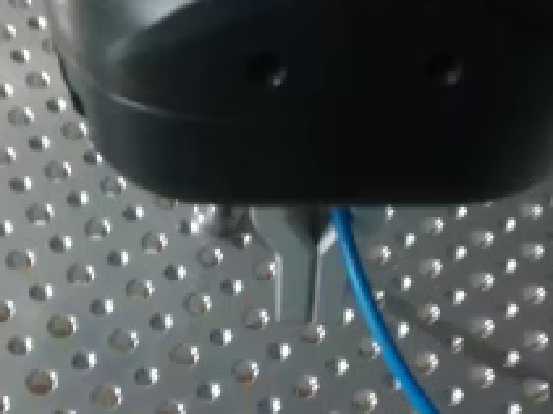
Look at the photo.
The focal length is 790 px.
Give me the range from the camera to the spot at pixel (205, 252). Give it in millimeters.
=> 279
need distance the spot at pixel (205, 252) to the spot at pixel (313, 383)
Give it in millimeters.
=> 60
What's the z-distance of the spot at pixel (51, 370) from the camera, in millimeters?
=> 240
From the camera, how far is the spot at pixel (313, 383), in millimeters?
=> 258
Camera distance of the spot at pixel (347, 399), in millimeters?
=> 256
Would you say the spot at pixel (224, 365) lies more than 200 millimeters from where the camera is? True or false?
=> True
The spot at pixel (224, 399) or the spot at pixel (56, 137): which one is farther away from the camera?
=> spot at pixel (56, 137)
